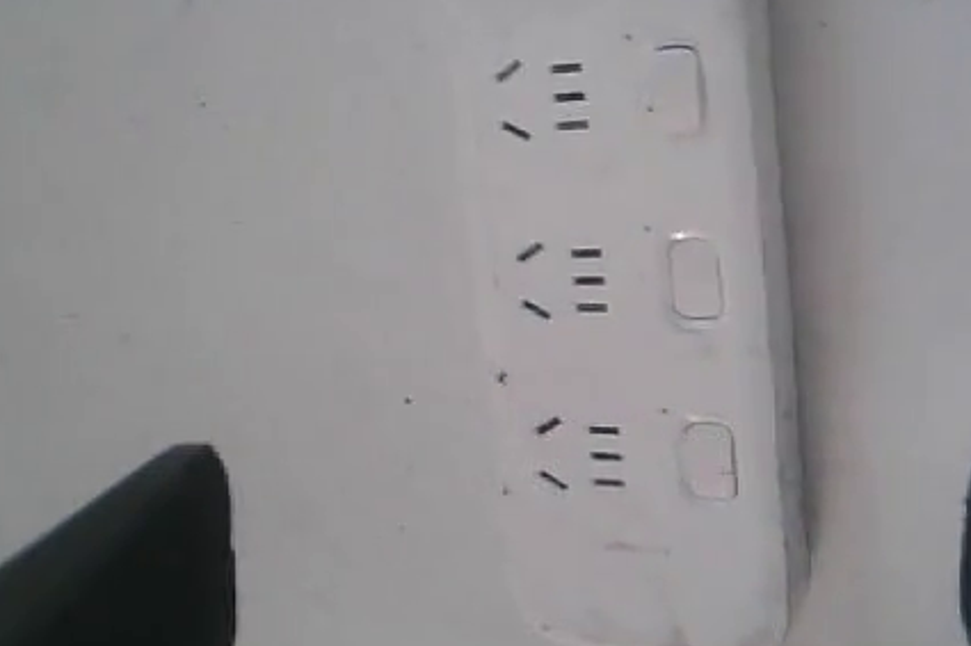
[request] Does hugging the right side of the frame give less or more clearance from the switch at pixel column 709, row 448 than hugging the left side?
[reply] Less.
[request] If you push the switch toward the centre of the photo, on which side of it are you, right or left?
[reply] Right.
